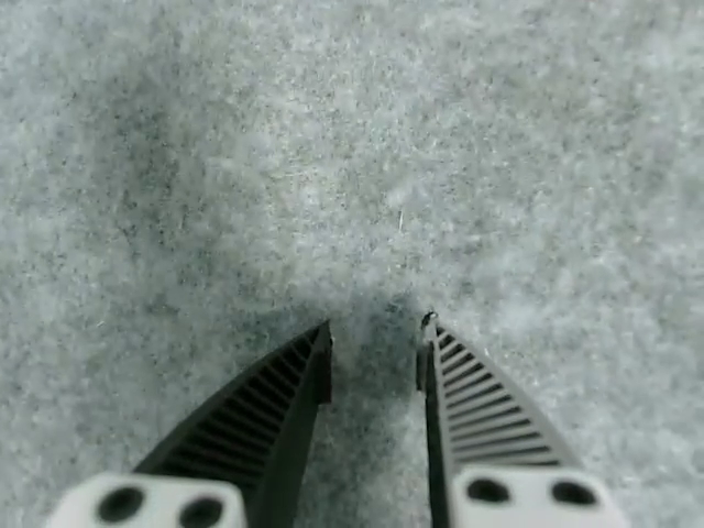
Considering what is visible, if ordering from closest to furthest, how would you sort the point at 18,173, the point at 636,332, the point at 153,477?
the point at 153,477
the point at 636,332
the point at 18,173

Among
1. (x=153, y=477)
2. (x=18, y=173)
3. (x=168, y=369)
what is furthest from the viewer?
(x=18, y=173)

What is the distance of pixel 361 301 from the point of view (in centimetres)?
13.3

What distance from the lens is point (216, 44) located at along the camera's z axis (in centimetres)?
14.8

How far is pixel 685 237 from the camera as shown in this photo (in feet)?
0.38

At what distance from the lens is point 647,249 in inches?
4.66

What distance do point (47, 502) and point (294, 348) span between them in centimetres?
11.0

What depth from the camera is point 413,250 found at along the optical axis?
0.13 metres

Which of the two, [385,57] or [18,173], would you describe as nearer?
[385,57]

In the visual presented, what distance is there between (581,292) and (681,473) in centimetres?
4.7

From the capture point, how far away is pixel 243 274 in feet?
0.47

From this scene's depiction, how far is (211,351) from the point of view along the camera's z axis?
0.14 meters

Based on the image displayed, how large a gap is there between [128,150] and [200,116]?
0.091ft

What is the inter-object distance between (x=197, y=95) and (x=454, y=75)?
2.98 inches

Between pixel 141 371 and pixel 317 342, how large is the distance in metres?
0.06

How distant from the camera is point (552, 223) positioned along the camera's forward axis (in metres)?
0.12

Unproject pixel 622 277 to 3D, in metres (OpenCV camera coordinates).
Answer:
(0.064, 0.003, 0.119)

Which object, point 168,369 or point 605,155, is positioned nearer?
point 605,155

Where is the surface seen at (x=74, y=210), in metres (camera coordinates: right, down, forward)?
(-0.090, -0.017, 0.162)

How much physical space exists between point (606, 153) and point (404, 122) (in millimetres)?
51

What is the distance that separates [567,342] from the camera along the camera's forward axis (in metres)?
0.12

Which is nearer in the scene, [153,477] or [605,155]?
[153,477]

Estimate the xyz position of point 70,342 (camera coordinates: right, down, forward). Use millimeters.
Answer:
(-90, 25, 159)
